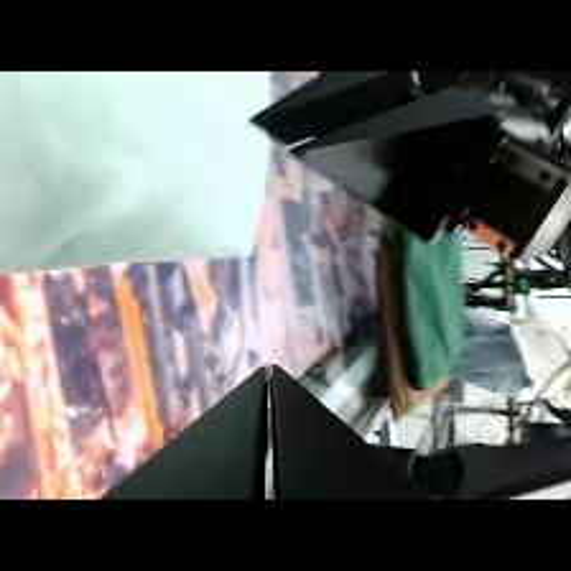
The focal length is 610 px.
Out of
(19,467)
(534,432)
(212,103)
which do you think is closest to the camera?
(19,467)

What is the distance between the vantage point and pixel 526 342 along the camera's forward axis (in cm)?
199.0

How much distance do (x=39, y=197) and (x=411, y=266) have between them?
1.974ft

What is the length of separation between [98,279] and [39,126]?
98 millimetres

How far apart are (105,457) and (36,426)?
0.064 meters

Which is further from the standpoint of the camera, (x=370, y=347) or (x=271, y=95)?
(x=370, y=347)

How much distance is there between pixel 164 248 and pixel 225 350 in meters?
0.123

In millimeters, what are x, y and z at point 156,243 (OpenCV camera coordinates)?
(-79, -37, 440)

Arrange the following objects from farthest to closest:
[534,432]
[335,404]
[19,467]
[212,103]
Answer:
[534,432] → [335,404] → [212,103] → [19,467]

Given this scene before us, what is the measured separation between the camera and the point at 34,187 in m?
0.339

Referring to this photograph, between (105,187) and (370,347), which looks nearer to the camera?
(105,187)

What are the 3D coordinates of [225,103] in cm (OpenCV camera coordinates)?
(-3.4, -16.3, 51.9)

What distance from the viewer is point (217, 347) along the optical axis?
0.519 m

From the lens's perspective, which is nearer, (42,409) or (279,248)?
(42,409)

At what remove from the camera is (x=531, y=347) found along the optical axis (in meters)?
1.973

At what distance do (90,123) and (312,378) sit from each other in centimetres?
42.3

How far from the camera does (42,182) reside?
34.4 centimetres

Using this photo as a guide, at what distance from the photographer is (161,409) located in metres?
0.446

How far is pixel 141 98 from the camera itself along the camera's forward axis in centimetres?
42.1

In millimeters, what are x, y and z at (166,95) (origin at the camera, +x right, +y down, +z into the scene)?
(-72, -146, 446)

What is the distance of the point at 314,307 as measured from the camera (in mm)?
710

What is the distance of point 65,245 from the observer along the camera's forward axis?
14.20 inches

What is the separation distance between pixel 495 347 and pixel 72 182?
1892 mm
